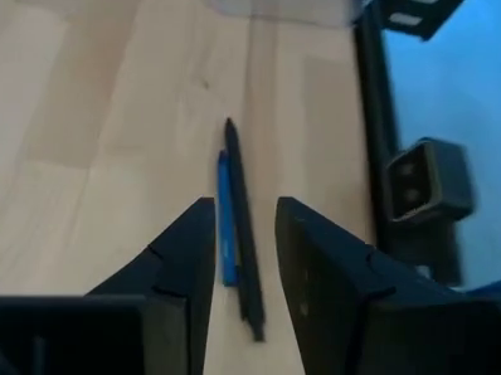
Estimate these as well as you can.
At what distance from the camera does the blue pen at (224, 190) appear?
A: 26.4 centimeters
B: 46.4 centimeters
A
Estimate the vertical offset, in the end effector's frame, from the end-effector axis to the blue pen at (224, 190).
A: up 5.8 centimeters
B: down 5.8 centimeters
B
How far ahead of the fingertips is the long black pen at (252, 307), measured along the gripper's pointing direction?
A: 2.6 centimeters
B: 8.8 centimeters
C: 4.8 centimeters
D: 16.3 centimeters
B
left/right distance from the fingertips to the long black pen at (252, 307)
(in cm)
Right 1.5 centimeters.
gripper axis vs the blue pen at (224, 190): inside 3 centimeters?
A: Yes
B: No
B
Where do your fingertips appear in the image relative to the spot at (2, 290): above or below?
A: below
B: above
B
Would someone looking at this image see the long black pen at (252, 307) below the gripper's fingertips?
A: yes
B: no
A
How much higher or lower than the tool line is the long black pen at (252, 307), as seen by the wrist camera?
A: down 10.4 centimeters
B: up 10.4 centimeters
A
